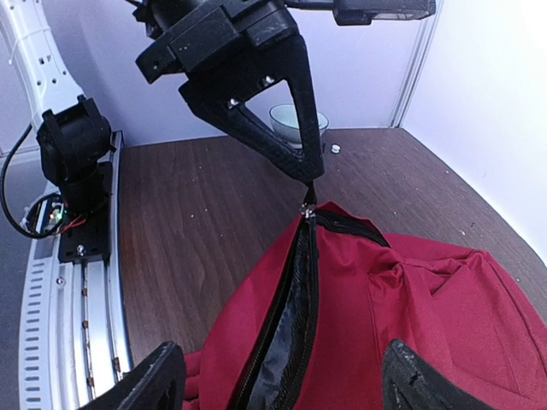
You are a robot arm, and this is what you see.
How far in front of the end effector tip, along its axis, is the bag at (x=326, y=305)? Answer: 14.0 centimetres
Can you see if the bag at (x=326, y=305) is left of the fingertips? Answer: No
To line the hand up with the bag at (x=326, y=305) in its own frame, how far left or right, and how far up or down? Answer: 4.4 centimetres to the right and 10.9 centimetres down
